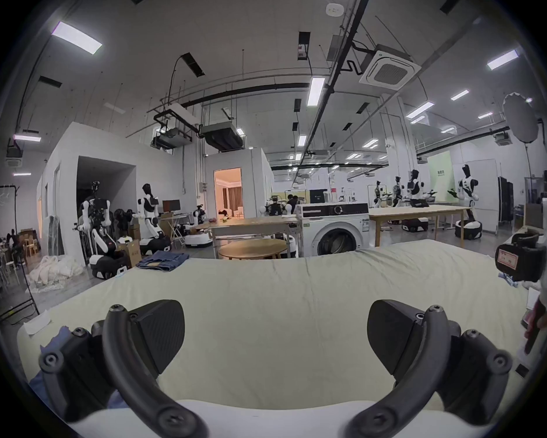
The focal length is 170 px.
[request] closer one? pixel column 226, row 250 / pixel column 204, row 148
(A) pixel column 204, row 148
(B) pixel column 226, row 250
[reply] B
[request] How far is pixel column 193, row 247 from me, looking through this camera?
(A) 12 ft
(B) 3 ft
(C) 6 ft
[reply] A
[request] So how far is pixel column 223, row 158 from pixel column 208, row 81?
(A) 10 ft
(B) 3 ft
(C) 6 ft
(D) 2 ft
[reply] A
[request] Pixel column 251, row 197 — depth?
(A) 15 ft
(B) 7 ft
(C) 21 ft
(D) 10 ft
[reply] C
